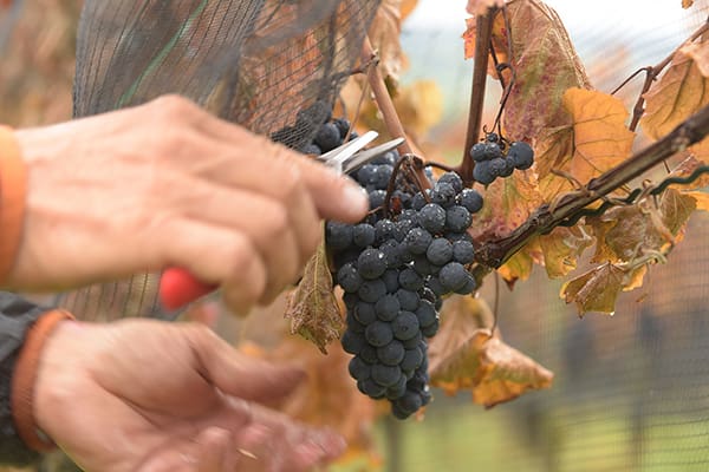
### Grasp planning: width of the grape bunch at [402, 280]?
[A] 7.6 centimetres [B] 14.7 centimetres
A

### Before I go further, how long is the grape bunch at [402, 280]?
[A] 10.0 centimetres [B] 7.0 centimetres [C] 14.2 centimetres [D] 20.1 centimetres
C

